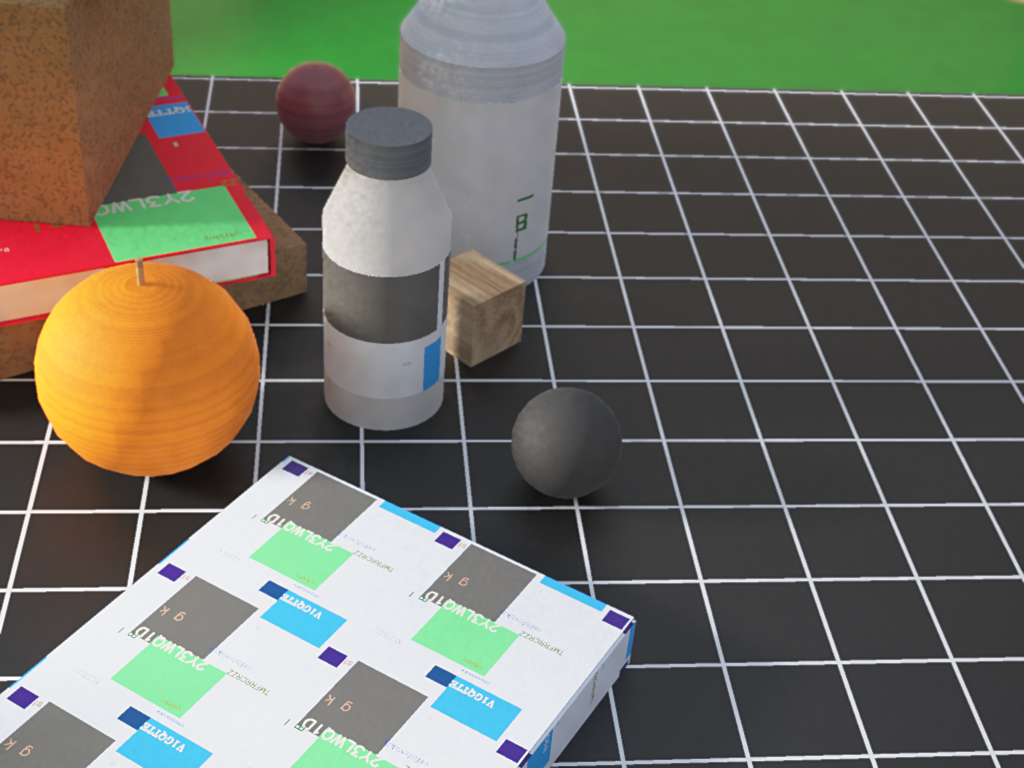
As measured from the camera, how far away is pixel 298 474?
1.698ft

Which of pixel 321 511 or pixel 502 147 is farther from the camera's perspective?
pixel 502 147

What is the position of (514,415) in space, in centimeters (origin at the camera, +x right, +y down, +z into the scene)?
(0.1, 1.2, 58.5)

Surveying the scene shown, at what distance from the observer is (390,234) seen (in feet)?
1.717

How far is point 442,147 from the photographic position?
611 mm

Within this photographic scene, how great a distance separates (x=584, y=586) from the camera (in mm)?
512

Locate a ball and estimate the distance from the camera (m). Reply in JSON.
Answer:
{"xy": [315, 102], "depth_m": 0.724}

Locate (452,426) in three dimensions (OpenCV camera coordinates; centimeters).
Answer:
(-2.3, 1.6, 57.7)

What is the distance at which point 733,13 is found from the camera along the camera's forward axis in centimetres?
282.9

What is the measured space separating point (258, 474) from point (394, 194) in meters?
0.114

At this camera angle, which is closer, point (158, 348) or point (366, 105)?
point (158, 348)

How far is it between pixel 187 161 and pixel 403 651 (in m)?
0.274

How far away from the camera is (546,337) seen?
62.9cm

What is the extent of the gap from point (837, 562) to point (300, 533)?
0.615 ft

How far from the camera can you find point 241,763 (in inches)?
16.44

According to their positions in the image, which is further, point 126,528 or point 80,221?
point 80,221

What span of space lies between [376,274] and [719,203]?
0.831ft

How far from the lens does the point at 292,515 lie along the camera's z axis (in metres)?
0.501
